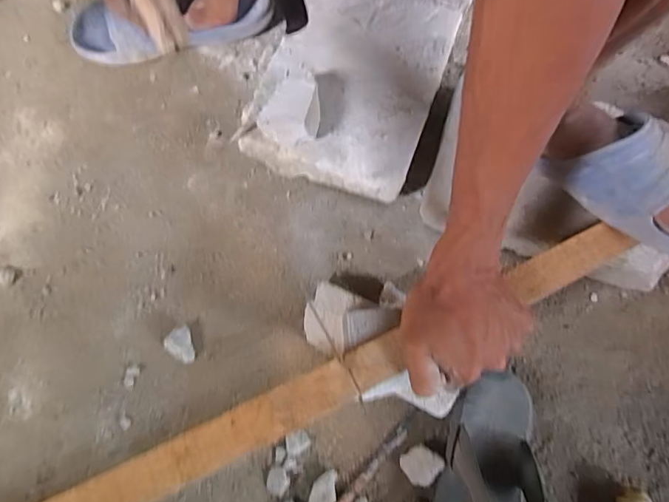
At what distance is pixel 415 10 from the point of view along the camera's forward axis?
57.2cm

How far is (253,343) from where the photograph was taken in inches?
21.82

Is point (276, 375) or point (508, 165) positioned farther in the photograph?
point (276, 375)

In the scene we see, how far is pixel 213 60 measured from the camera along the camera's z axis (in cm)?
63.4

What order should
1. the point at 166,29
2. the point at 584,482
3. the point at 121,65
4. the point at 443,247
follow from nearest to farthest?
the point at 166,29
the point at 443,247
the point at 584,482
the point at 121,65

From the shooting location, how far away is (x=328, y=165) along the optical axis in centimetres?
52.1

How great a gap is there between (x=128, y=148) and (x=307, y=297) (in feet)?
1.03

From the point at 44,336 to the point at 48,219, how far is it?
0.485ft

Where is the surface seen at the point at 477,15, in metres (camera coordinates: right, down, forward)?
(0.084, -0.138, 0.266)

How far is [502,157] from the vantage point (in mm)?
293

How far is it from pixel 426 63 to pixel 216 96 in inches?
11.15

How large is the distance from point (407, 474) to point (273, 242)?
0.31 metres

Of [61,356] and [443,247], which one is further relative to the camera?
[61,356]

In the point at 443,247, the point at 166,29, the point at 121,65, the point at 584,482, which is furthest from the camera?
the point at 121,65

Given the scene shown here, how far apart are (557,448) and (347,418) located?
0.25m

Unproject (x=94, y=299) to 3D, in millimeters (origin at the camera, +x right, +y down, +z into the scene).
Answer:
(-297, 60, 564)

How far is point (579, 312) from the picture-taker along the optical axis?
1.878 feet

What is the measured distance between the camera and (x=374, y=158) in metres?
0.52

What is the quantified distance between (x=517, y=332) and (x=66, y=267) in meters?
0.53

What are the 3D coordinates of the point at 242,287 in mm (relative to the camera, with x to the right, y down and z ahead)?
(-115, 46, 571)

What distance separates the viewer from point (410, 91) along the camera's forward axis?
0.54m

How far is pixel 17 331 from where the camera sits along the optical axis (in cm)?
54.9
